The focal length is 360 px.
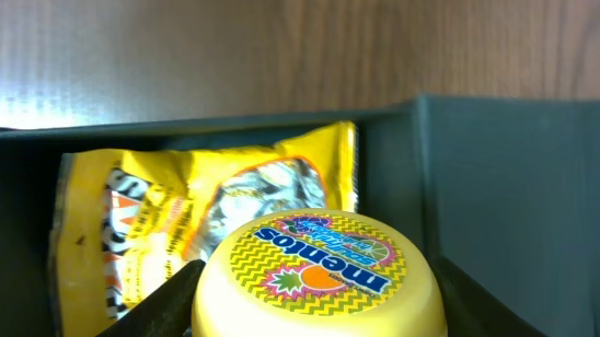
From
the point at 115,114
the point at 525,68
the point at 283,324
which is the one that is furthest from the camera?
the point at 525,68

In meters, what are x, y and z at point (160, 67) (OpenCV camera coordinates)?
(-0.085, -0.062, 0.217)

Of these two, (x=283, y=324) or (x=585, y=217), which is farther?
(x=585, y=217)

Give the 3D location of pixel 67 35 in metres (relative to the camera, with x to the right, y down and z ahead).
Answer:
(-0.137, -0.079, 0.210)

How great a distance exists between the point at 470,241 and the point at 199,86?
17.6cm

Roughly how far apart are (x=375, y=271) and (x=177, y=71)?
0.188 metres

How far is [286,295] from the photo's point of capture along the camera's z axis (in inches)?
2.66

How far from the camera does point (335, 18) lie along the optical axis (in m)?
0.229

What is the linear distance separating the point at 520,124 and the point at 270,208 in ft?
0.499

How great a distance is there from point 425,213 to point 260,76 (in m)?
0.131

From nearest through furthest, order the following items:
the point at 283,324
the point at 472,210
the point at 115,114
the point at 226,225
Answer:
1. the point at 283,324
2. the point at 472,210
3. the point at 226,225
4. the point at 115,114

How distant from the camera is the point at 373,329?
6.2 centimetres

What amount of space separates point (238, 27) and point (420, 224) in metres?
0.160

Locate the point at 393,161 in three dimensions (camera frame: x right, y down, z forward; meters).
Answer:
(0.047, -0.004, 0.177)

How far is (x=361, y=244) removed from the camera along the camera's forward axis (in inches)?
3.28

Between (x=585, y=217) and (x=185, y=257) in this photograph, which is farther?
(x=585, y=217)

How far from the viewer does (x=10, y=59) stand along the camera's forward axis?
0.207 m

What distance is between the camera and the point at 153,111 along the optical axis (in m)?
0.218

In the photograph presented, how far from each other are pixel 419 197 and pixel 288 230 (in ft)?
0.296

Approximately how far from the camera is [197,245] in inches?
7.36

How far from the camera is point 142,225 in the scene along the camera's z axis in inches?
7.18

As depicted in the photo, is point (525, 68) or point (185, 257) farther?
point (525, 68)

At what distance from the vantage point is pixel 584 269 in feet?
0.845
